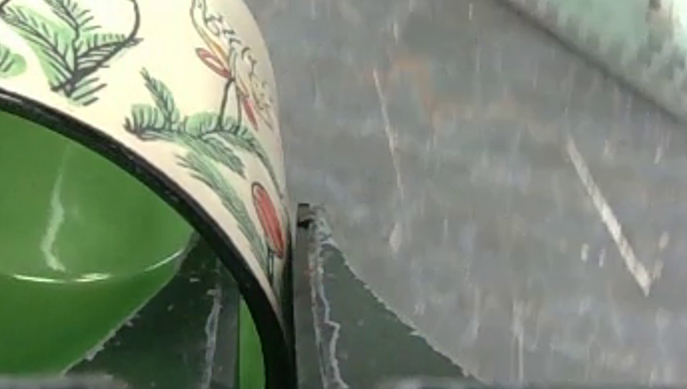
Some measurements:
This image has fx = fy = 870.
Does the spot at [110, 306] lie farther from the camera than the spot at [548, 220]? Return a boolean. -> False
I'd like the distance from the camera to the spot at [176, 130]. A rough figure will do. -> Approximately 11 cm.
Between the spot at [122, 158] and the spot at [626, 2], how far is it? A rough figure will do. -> Approximately 28 cm.
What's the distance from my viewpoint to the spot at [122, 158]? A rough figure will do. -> Approximately 10 cm.
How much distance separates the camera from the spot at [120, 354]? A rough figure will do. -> Approximately 8 cm.
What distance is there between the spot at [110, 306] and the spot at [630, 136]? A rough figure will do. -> Approximately 27 cm.
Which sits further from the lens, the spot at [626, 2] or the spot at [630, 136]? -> The spot at [630, 136].
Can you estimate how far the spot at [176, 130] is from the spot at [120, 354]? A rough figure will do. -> Approximately 4 cm.
